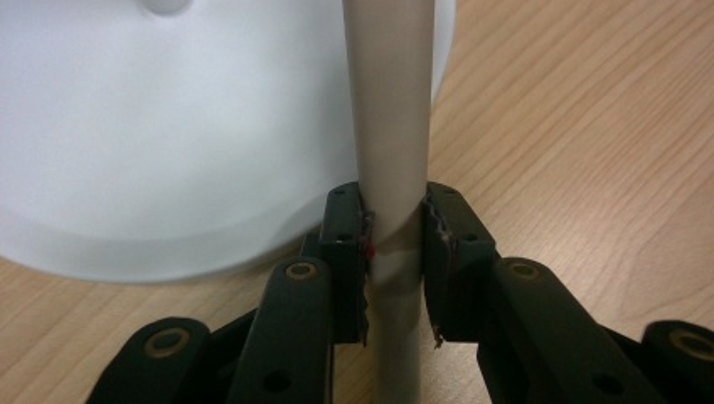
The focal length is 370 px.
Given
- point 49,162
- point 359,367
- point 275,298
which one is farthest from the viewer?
point 49,162

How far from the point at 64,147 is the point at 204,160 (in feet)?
0.162

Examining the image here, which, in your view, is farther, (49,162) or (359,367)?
(49,162)

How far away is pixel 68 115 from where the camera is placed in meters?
0.128

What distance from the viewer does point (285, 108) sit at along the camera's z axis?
0.129 m

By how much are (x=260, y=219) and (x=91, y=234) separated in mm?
56

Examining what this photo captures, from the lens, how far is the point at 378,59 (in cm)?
6.9

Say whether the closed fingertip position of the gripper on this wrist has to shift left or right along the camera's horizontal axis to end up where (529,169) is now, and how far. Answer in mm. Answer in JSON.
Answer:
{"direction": "right", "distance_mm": 52}

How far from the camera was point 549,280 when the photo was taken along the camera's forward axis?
0.222 ft

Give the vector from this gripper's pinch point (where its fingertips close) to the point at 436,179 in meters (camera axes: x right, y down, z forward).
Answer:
(0.019, -0.016, 0.016)

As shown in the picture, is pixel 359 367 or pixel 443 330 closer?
pixel 443 330

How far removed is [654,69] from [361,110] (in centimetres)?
13.1

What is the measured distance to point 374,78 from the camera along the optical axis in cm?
7.1

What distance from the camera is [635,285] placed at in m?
0.120

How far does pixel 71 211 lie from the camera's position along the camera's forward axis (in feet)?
0.397

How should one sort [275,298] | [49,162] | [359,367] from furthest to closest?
[49,162]
[359,367]
[275,298]

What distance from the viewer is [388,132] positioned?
0.076 m

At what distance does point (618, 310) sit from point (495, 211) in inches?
1.97

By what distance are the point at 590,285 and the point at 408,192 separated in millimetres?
80

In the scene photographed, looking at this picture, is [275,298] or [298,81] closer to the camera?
[275,298]

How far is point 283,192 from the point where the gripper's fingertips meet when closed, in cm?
3.6

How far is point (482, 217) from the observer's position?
0.411 feet

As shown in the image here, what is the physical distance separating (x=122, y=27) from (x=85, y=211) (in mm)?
70

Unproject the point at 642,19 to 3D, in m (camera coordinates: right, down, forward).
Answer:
(0.112, -0.072, 0.142)

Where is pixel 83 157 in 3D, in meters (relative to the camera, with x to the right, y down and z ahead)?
(-0.094, -0.016, 0.125)

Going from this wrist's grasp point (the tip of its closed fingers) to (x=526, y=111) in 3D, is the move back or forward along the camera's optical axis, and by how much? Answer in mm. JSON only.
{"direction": "forward", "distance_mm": 20}

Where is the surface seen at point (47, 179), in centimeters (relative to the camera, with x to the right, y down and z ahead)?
(-10.5, -0.8, 12.3)
